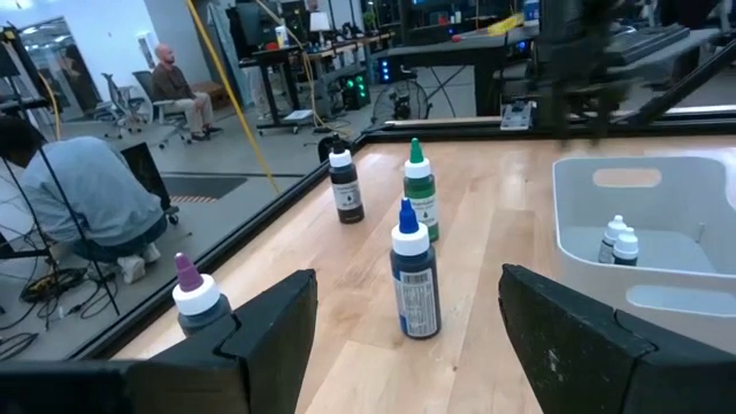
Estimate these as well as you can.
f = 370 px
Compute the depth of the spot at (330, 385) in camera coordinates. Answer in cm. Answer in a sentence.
Along the camera's viewing axis, the spot at (330, 385) is 27.9 centimetres out.
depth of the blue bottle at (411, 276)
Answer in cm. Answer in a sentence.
The depth at the blue bottle at (411, 276) is 27.7 centimetres.
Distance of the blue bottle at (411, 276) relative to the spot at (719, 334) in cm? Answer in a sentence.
Taking depth into account, the spot at (719, 334) and the blue bottle at (411, 276) are 19.1 centimetres apart.
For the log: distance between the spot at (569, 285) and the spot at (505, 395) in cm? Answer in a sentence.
The straight-line distance between the spot at (569, 285) and the spot at (505, 395) is 8.6 centimetres.
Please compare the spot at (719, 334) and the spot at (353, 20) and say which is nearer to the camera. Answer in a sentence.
The nearer to the camera, of the spot at (719, 334) and the spot at (353, 20), is the spot at (719, 334).
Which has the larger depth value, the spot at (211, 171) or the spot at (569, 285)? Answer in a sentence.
As for the spot at (211, 171) and the spot at (569, 285), the farther away is the spot at (211, 171).
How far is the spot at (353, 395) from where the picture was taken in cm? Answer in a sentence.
Measured from the camera, the spot at (353, 395) is 26.9 centimetres away.
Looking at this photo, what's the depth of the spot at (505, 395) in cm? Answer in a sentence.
Along the camera's viewing axis, the spot at (505, 395) is 25.0 centimetres out.
